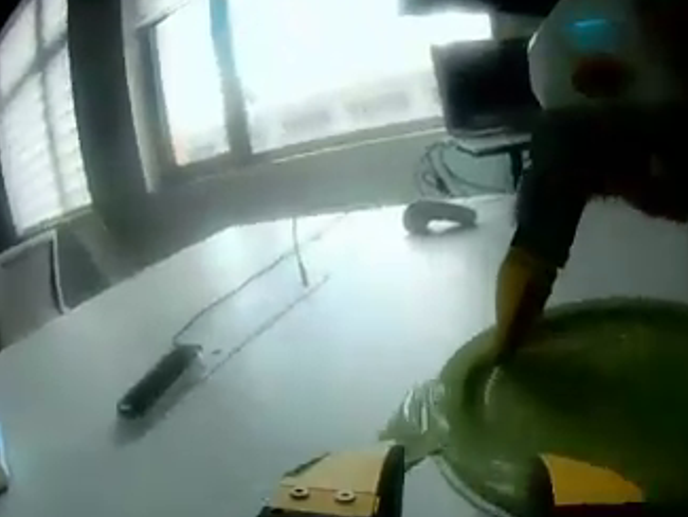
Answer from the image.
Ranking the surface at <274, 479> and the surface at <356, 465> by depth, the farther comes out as the surface at <274, 479>.
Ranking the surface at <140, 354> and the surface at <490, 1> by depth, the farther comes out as the surface at <490, 1>.
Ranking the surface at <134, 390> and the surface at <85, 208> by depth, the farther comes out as the surface at <85, 208>.
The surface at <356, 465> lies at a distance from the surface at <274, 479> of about 201 mm.
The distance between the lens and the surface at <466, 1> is 850 mm.
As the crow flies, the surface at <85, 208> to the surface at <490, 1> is 2748 mm.
